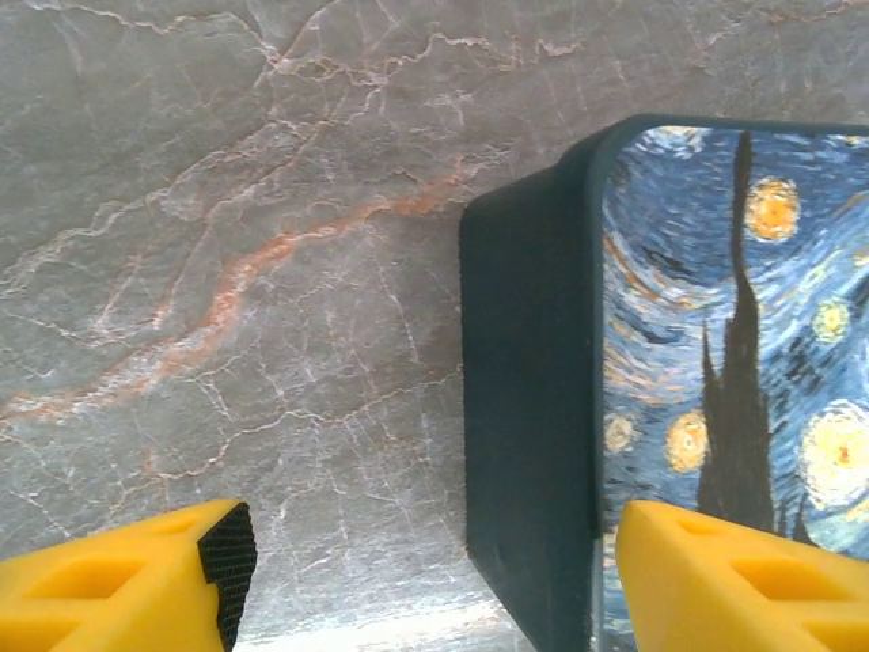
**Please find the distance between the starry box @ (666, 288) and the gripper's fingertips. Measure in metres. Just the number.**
0.059

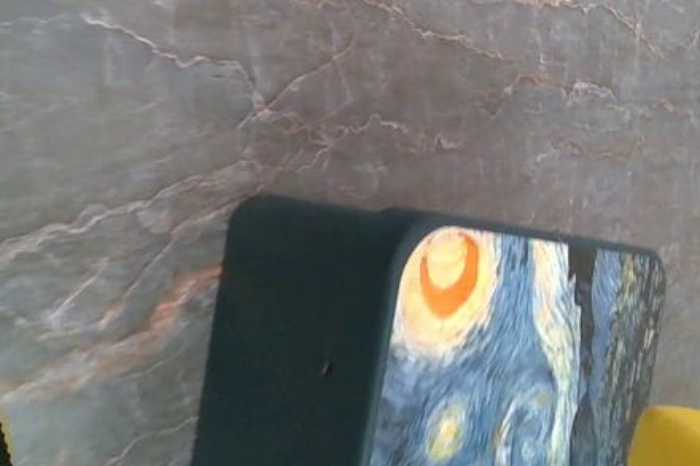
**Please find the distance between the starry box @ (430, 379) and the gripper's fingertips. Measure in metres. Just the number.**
0.053

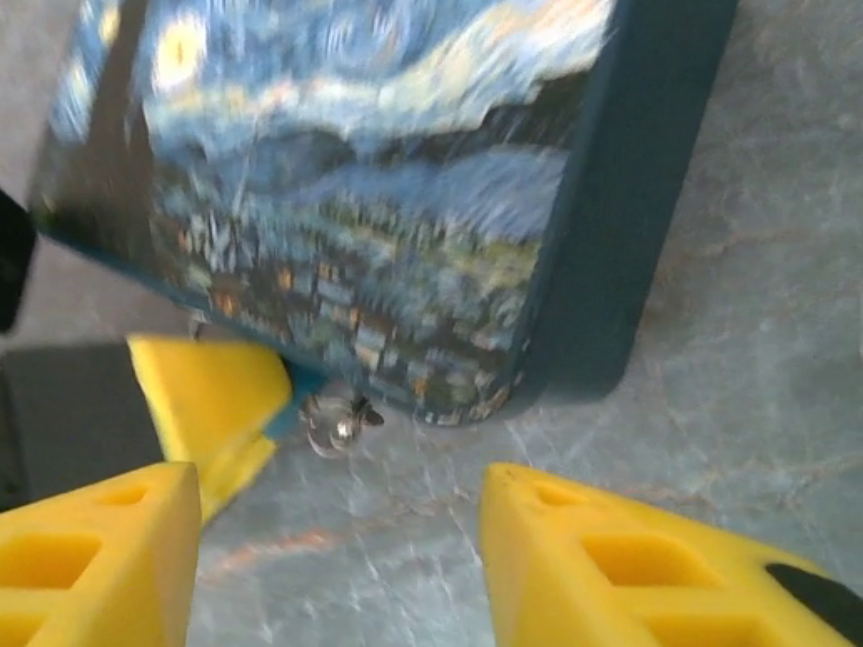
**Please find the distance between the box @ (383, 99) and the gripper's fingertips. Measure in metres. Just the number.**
0.075

